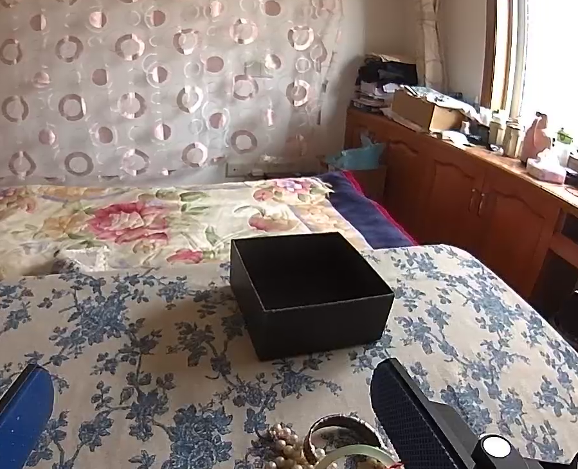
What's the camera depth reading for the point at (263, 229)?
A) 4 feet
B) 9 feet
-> A)
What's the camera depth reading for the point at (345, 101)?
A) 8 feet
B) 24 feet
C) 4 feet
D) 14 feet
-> A)
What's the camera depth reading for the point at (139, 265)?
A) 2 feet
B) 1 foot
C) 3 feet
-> C)
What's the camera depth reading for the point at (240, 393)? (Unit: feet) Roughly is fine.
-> 1 foot
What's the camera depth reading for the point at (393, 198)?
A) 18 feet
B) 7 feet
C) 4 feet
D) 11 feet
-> B)
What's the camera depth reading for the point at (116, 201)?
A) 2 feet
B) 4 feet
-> B)
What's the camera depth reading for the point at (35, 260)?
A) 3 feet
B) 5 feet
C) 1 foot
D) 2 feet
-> A)
